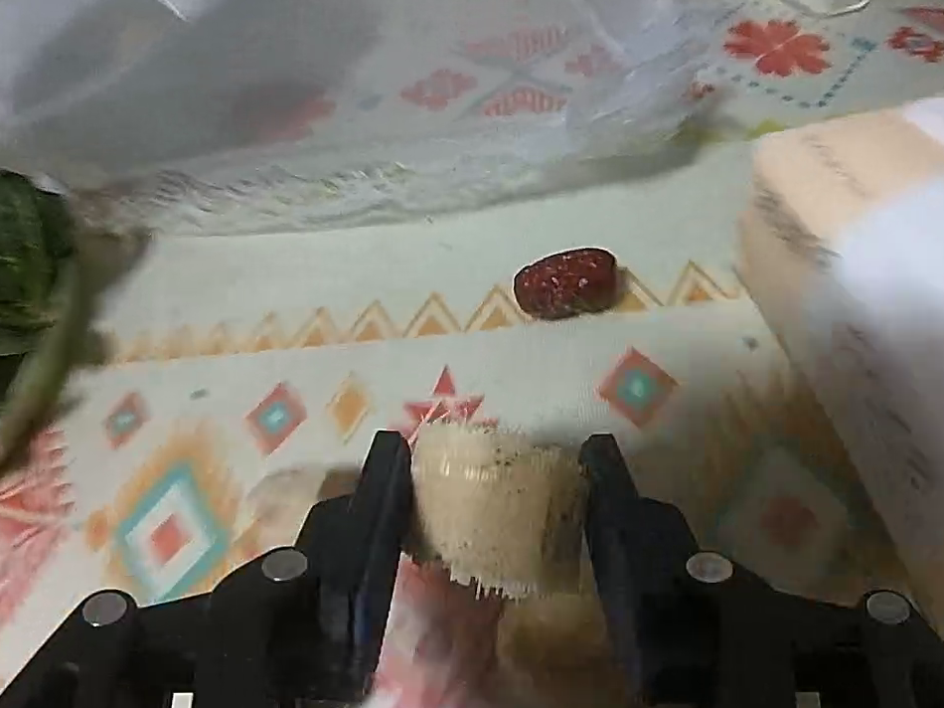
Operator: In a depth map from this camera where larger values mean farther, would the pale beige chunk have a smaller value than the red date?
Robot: yes
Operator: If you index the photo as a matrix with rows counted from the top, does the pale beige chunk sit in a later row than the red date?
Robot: yes
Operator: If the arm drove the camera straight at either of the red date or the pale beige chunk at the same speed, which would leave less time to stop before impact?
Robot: the pale beige chunk
